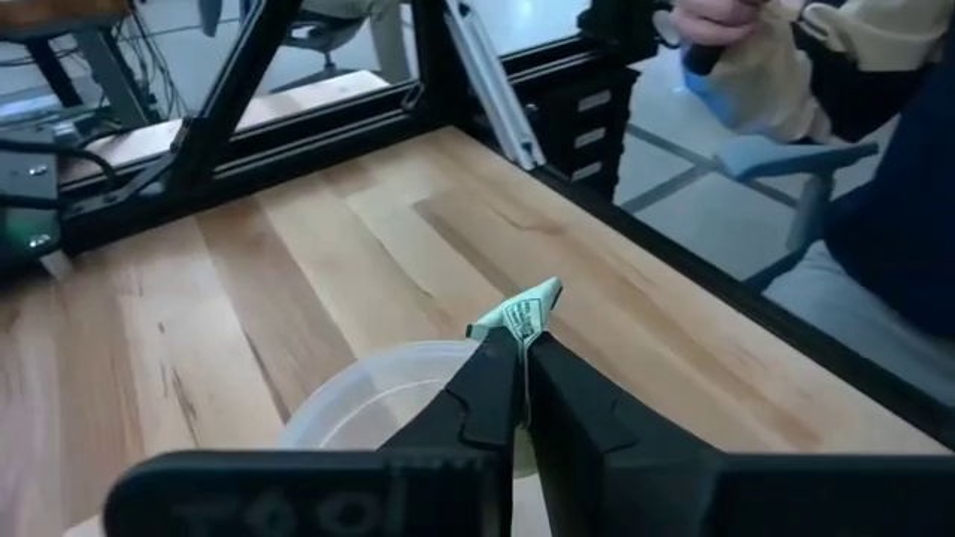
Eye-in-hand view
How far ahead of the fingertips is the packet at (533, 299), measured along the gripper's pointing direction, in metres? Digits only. 0.010
